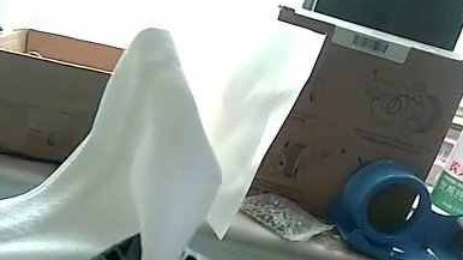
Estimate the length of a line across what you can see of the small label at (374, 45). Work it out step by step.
Real size ≈ 6.3 cm
Opposite edges: (334, 34), (406, 55)
Apparent size = √((406 − 334)² + (55 − 34)²) = 75 px
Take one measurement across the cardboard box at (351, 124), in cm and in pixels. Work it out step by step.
Real size ≈ 16.6 cm
Opposite edges: (325, 216), (379, 32)
Apparent size = √((379 − 325)² + (216 − 32)²) = 192 px
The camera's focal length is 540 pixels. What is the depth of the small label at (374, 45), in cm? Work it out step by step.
Distance from the camera = focal length × real size ÷ apparent size = 540 × 6.3 ÷ 75 = 45.4 cm
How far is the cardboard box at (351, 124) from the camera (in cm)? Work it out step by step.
Distance from the camera = focal length × real size ÷ apparent size = 540 × 16.6 ÷ 192 = 46.7 cm
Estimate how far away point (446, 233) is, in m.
0.493
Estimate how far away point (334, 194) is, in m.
0.489
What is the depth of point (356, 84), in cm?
45.4
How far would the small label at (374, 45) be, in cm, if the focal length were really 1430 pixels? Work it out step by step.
Distance from the camera = focal length × real size ÷ apparent size = 1430 × 6.3 ÷ 75 = 120.1 cm
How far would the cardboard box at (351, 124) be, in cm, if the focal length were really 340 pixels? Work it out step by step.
Distance from the camera = focal length × real size ÷ apparent size = 340 × 16.6 ÷ 192 = 29.4 cm
